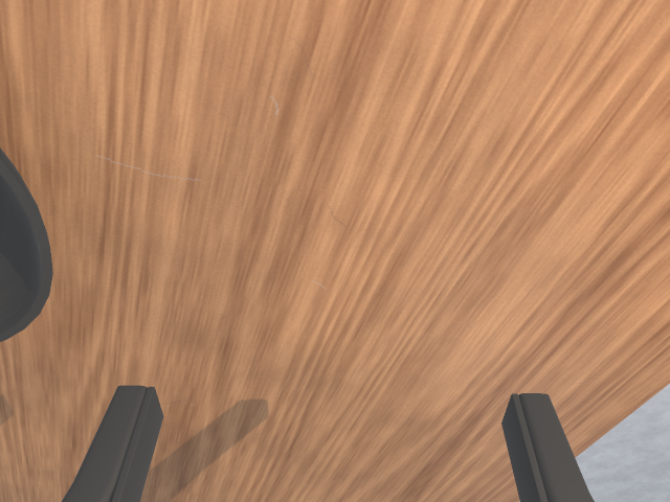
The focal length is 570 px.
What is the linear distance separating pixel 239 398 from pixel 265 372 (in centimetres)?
2.4

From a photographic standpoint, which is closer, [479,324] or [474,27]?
[474,27]

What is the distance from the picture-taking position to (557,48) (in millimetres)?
143

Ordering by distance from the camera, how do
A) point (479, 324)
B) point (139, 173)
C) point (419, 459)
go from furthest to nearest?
1. point (419, 459)
2. point (479, 324)
3. point (139, 173)

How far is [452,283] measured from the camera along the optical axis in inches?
7.93

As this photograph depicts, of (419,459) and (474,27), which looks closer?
(474,27)

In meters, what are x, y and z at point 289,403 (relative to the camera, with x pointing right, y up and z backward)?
(-0.020, -0.068, -0.257)

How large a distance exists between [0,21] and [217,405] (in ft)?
0.57

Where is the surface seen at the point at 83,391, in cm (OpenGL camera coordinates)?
(-11.2, -6.3, -25.5)

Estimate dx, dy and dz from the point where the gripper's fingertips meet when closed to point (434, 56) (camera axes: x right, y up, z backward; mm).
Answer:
(26, 86, -8)

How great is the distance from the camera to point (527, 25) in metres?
0.14

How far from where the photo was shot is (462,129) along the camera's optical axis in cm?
15.9

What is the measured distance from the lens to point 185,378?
0.25 metres

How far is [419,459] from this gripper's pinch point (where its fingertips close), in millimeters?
171

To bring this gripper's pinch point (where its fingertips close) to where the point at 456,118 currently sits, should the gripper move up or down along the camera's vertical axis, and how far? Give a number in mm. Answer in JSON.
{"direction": "up", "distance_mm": 73}

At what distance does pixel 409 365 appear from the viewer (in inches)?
9.24

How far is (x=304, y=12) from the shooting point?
13.9 cm

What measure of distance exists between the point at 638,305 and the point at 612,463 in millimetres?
1641

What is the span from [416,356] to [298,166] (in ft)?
0.33

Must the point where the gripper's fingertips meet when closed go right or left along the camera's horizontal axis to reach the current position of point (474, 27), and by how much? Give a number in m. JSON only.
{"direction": "right", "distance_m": 0.035}

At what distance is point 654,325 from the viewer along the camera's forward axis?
213 mm

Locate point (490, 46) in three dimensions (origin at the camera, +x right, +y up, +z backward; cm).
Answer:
(3.9, 5.1, -14.3)

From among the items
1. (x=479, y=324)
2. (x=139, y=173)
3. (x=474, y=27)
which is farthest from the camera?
(x=479, y=324)

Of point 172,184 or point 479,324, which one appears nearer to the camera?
point 172,184

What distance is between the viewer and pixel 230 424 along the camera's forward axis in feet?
0.89

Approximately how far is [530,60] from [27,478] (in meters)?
0.33
